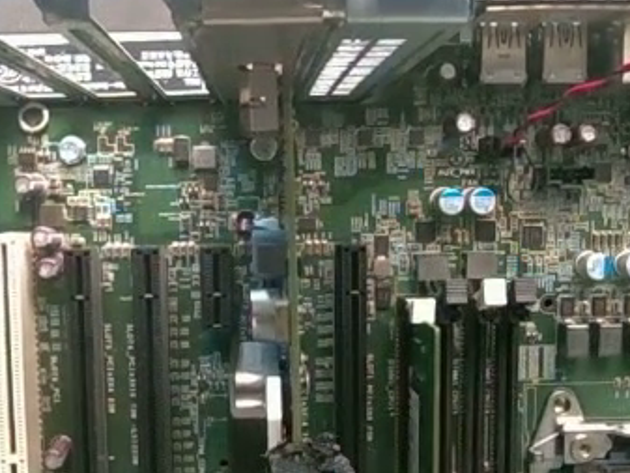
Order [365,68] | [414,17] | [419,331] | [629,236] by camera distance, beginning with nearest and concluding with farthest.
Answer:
[414,17] → [365,68] → [419,331] → [629,236]

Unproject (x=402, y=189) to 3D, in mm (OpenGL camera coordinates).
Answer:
(27, 14, -229)

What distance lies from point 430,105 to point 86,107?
4.12 inches

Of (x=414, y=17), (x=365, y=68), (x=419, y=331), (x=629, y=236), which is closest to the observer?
(x=414, y=17)

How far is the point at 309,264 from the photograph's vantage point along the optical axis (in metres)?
0.228

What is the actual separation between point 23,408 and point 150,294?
0.050 metres

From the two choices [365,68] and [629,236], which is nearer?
[365,68]

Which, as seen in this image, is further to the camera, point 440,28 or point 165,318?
point 165,318

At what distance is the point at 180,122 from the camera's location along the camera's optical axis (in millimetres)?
223

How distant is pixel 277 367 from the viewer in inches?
6.65

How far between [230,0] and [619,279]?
171 millimetres

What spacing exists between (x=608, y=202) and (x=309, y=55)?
130 mm

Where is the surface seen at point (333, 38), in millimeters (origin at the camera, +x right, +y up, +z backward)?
(3, 35, -130)

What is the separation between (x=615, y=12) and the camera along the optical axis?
199 millimetres

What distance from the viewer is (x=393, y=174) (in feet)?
0.751

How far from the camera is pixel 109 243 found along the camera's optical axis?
0.223 m

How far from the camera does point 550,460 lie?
0.774 feet

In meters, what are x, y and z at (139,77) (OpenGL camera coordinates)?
(-0.044, 0.039, -0.181)

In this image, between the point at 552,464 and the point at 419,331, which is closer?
the point at 419,331

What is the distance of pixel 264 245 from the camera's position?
0.560 ft

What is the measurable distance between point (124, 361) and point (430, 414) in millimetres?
94

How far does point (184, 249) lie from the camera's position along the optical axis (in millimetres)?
225

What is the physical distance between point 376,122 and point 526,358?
88 mm
